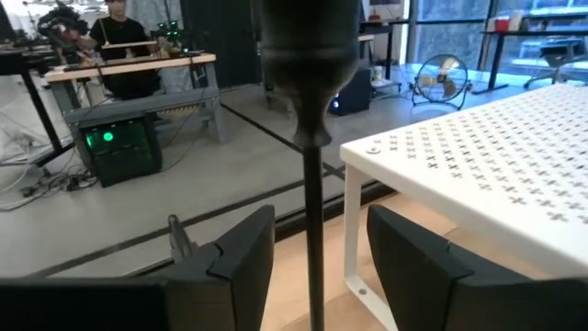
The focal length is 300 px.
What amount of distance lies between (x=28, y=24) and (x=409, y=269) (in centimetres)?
339.3

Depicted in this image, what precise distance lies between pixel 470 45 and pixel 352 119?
90.40 inches

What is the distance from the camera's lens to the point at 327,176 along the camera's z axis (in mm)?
2308

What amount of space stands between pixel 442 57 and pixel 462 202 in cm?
390.2

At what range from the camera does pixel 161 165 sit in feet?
8.082

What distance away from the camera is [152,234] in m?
1.681

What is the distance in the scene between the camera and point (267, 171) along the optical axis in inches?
94.81

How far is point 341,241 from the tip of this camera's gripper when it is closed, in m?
0.239

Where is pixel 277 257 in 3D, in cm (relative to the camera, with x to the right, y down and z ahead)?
(-1.9, 9.4, 31.5)

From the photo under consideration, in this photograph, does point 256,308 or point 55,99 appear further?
point 55,99

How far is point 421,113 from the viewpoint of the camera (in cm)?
353.3

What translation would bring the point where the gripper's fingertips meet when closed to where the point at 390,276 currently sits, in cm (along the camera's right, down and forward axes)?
(1.8, 1.2, -2.2)

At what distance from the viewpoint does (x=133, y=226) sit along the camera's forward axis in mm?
1773

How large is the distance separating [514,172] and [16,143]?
327.4 centimetres

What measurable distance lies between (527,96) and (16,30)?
334.3cm

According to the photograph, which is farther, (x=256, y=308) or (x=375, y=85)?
(x=375, y=85)

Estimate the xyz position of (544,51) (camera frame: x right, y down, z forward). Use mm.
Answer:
(2984, -1406, 3533)

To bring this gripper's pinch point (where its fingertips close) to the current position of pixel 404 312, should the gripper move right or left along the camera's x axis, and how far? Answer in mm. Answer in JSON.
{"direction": "right", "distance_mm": 19}

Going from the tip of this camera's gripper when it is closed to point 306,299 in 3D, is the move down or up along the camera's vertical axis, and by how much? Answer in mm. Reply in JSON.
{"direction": "down", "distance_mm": 97}

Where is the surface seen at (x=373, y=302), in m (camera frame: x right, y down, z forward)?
(0.068, 0.116, 0.259)

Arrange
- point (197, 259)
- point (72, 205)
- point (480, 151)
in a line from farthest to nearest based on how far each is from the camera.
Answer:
point (72, 205) → point (480, 151) → point (197, 259)

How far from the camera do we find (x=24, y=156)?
232.5 cm

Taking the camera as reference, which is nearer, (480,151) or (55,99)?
(480,151)

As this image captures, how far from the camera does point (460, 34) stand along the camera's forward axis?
4.291 meters

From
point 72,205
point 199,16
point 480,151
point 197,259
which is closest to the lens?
point 197,259

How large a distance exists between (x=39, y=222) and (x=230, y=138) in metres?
1.730

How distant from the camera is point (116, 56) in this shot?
2.429 m
